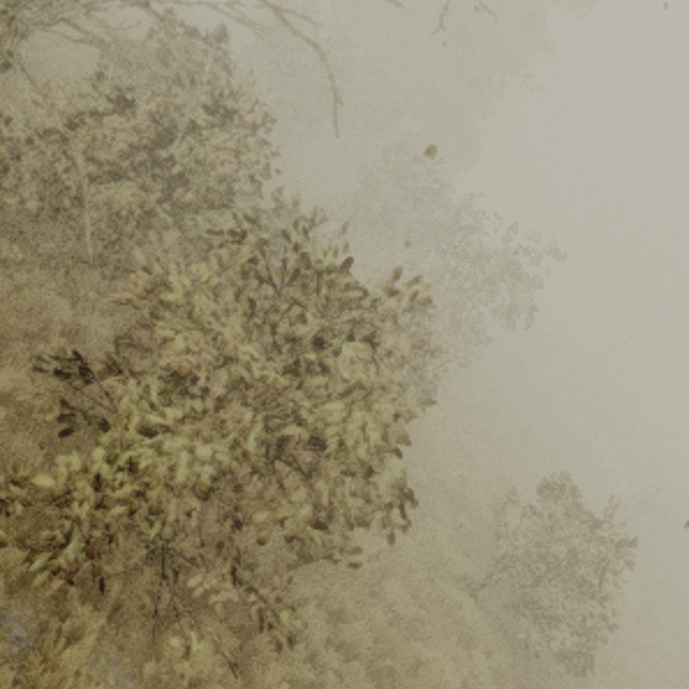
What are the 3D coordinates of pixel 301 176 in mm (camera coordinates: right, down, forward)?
(-1411, -5293, 22994)

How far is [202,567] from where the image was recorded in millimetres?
6682

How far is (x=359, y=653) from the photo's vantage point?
8.02 m

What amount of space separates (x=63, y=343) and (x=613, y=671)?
11075 millimetres

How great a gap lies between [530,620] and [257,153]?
779cm

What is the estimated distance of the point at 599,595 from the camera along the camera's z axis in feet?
35.0

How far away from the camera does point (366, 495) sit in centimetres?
609

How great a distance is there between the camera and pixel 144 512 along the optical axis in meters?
6.45

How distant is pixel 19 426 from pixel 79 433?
0.79 meters

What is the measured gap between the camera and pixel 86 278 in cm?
816

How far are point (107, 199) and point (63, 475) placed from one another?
13.3ft

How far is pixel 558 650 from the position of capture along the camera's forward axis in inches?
441

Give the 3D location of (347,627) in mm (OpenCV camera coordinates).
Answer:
(4, 2968, 7951)

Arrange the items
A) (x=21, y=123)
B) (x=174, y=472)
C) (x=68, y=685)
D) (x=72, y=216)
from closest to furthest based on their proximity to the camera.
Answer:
(x=68, y=685) → (x=174, y=472) → (x=21, y=123) → (x=72, y=216)

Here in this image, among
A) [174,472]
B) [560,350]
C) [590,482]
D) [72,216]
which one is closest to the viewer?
[174,472]

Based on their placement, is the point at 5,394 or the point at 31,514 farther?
the point at 5,394

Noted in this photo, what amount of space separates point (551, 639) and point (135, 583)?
7361 mm

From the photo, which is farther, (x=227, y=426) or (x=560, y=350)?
(x=560, y=350)

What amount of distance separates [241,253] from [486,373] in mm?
17849

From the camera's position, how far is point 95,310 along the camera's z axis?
829 centimetres

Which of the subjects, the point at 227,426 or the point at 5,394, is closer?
the point at 227,426
